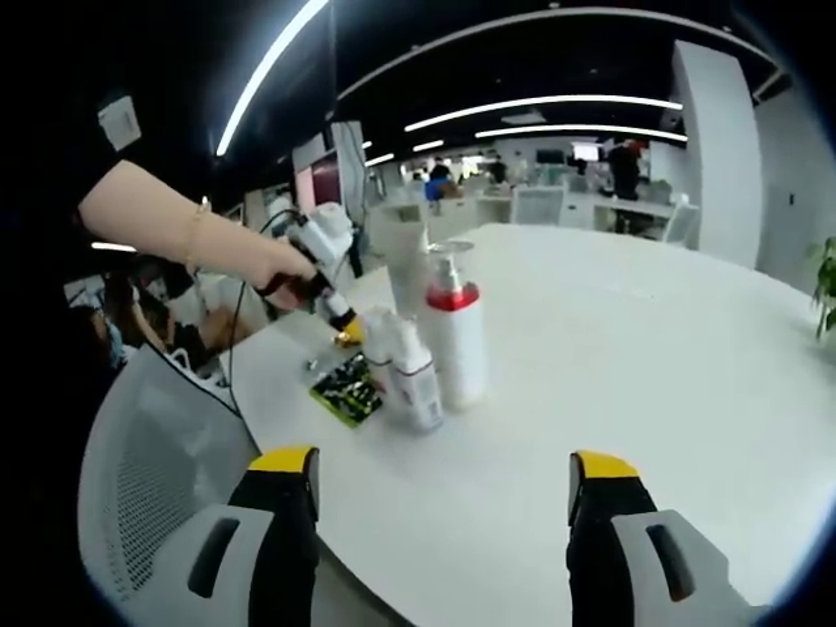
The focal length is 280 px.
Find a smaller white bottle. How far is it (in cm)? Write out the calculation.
Position in the image: (413, 372)
Edges: (393, 379), (434, 370)
Apparent size = √((434 - 393)² + (379 - 370)²) = 42 px
Actual size ≈ 3.5 cm
Depth = focal length × actual size / apparent size = 280 × 3.5 / 42 = 23.3 cm
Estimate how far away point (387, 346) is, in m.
0.222
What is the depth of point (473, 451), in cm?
22.8
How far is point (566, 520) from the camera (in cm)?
15.0
